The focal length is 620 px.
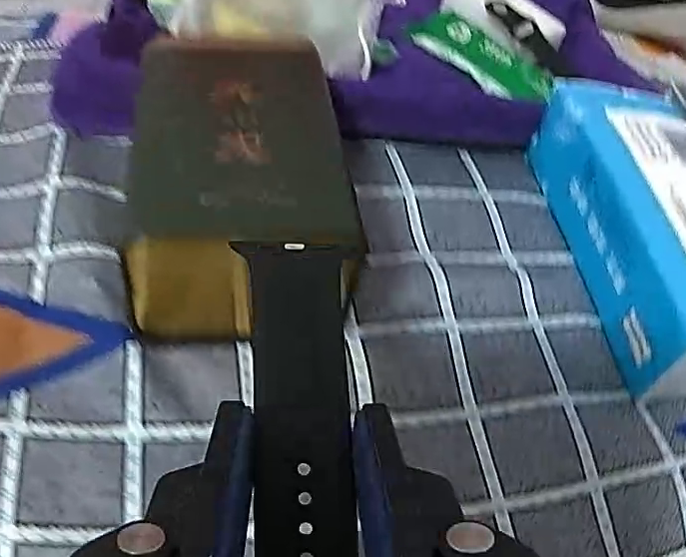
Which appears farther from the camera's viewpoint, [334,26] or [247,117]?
[334,26]

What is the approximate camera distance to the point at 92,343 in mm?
216

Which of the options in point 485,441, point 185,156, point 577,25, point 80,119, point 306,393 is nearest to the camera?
point 306,393

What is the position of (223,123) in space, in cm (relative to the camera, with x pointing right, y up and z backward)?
(-4.3, 5.6, -21.3)

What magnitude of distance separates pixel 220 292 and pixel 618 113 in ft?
0.713

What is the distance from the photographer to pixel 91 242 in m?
0.241

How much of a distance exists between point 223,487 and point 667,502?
0.207 metres

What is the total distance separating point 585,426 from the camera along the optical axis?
9.29 inches

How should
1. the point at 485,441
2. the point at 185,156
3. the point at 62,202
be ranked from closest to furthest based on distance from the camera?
the point at 185,156 < the point at 485,441 < the point at 62,202

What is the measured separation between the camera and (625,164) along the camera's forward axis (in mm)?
261

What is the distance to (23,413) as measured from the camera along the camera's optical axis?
0.193m

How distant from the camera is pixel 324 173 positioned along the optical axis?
20.7 centimetres

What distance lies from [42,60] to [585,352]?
33.1 centimetres

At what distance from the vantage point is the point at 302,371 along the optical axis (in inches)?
5.21

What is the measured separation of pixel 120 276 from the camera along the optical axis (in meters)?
0.235

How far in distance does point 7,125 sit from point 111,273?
118mm

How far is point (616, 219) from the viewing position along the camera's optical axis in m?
0.255

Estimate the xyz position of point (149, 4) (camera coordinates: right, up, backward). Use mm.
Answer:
(-116, 167, -335)

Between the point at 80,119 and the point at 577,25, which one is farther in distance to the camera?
the point at 577,25

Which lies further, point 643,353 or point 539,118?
point 539,118

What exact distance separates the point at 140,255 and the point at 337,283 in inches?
2.85

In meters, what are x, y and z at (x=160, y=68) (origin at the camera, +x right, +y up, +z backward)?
(-0.073, 0.085, -0.231)

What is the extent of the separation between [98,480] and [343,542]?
4.28 inches
